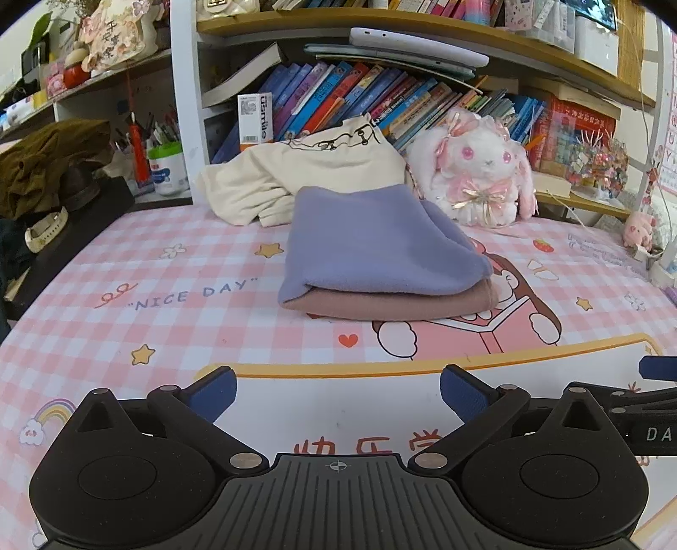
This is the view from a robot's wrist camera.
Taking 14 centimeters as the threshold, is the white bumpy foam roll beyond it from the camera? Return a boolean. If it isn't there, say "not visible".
not visible
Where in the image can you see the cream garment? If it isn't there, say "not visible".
x=296, y=169
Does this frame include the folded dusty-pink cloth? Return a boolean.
True
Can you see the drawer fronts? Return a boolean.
False
